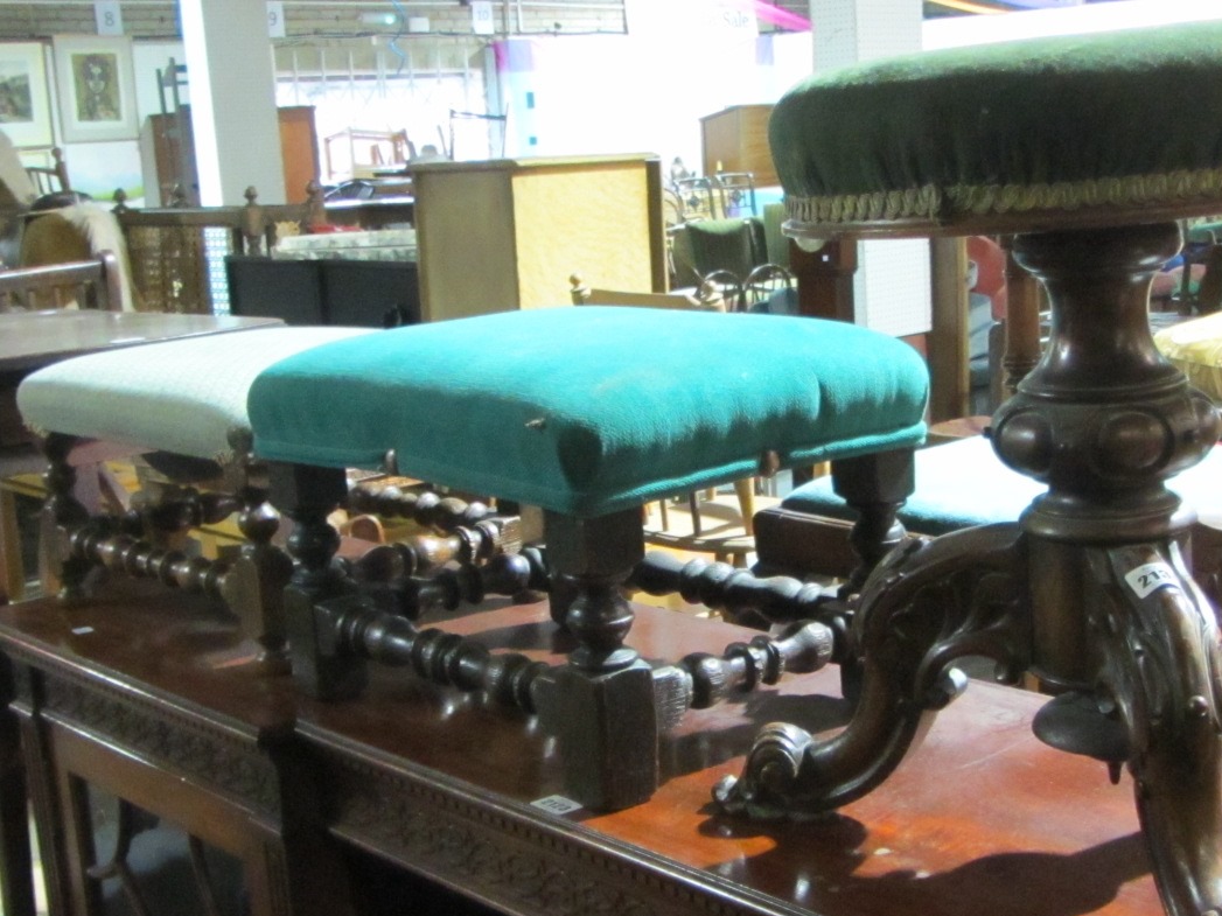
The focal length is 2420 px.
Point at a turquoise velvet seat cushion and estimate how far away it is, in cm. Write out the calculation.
Position in the image: (594, 400)
Edge pixels: (249, 405), (923, 394)
Apparent size = √((923 - 249)² + (405 - 394)²) = 674 px
Actual size ≈ 46.9 cm
Depth = focal length × actual size / apparent size = 2420 × 46.9 / 674 = 168.4 cm
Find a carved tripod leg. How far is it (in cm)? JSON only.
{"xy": [1186, 785], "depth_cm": 142.1}
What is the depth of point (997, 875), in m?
1.56
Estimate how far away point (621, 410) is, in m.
1.56
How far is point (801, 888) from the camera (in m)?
1.55
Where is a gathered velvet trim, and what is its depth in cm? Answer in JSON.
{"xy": [1102, 189], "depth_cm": 132.5}
